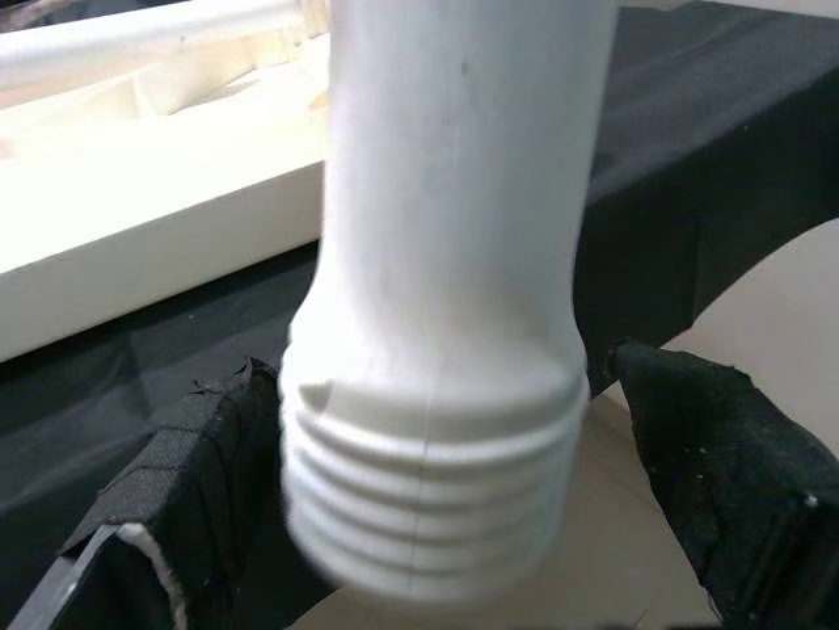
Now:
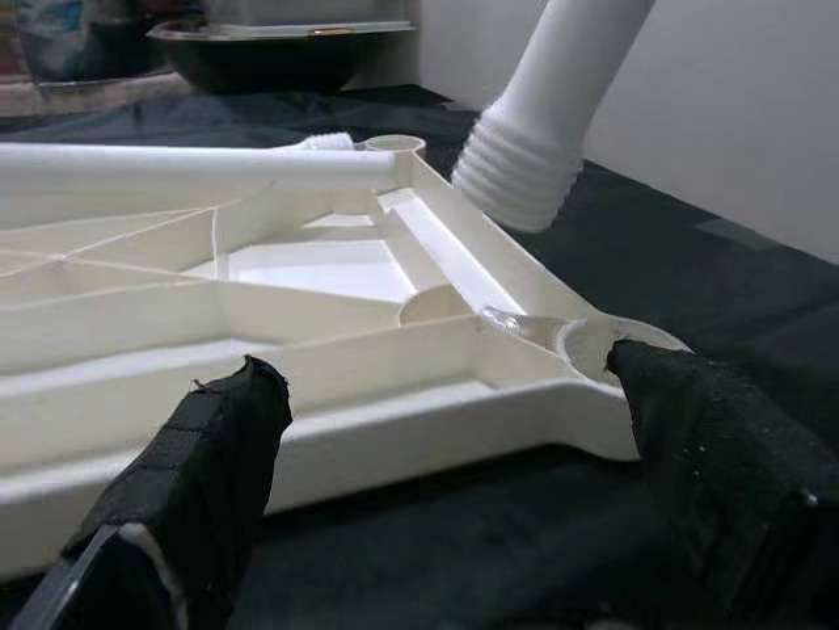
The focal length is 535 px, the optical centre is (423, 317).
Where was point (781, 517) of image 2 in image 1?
on the gripper
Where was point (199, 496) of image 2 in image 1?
on the gripper
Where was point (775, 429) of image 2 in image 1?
on the gripper
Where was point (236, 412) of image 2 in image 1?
on the gripper
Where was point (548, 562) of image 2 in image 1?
hidden
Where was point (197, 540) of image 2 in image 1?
on the gripper
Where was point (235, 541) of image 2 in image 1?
on the gripper
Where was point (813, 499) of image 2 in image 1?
on the gripper
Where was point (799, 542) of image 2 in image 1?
on the gripper
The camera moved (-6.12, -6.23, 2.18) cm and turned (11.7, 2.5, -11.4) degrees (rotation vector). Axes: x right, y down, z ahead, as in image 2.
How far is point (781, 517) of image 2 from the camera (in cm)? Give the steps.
In image 1: it moves with the camera, so can't triangulate
Estimated depth ≈ 6.2 cm
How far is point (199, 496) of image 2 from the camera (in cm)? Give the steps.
In image 1: it moves with the camera, so can't triangulate
Estimated depth ≈ 6.9 cm
